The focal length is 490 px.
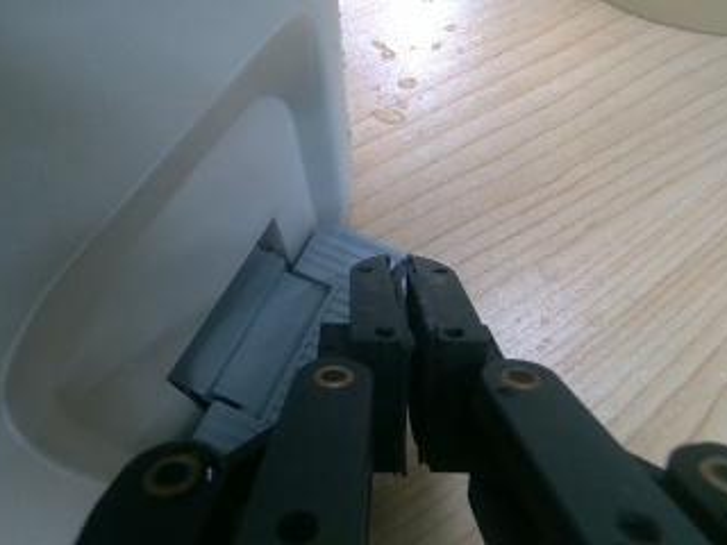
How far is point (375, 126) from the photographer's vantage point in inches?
6.62

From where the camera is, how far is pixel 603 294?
0.431ft

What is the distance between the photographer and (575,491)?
0.05 meters

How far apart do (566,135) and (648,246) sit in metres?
0.05

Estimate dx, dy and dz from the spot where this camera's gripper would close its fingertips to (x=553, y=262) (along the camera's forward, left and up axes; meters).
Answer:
(0.023, -0.046, 0.010)

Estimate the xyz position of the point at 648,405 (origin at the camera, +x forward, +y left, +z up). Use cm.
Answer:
(11.6, -6.6, -3.1)

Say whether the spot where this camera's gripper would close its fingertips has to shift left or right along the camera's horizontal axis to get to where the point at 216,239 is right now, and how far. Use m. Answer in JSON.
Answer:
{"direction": "left", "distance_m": 0.032}

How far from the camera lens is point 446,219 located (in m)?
0.15

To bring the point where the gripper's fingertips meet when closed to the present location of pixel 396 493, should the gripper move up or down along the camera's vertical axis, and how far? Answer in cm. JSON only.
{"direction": "down", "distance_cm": 4.2}

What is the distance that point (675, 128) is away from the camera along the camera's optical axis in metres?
0.16

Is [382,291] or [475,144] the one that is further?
[475,144]

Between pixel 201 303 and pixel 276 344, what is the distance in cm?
2.0

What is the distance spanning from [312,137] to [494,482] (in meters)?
0.07

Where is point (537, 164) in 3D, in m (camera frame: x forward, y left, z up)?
(0.156, -0.054, 0.034)

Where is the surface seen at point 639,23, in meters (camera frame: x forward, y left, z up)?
(0.189, -0.105, 0.094)

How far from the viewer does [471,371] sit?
75 millimetres

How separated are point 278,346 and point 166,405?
25mm

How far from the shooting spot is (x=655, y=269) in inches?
5.30

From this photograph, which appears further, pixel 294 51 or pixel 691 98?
pixel 691 98

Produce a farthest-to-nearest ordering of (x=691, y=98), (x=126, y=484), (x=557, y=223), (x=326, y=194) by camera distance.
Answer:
(x=691, y=98)
(x=557, y=223)
(x=326, y=194)
(x=126, y=484)

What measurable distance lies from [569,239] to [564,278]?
0.01 m

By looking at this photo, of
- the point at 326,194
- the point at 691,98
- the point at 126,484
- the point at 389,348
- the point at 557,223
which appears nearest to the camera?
the point at 126,484

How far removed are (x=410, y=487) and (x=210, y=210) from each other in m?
0.07

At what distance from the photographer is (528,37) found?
189 mm

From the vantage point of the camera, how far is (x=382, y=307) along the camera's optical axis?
0.282 feet

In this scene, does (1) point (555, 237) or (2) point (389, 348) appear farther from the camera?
(1) point (555, 237)

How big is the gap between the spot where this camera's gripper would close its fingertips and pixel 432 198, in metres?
0.05
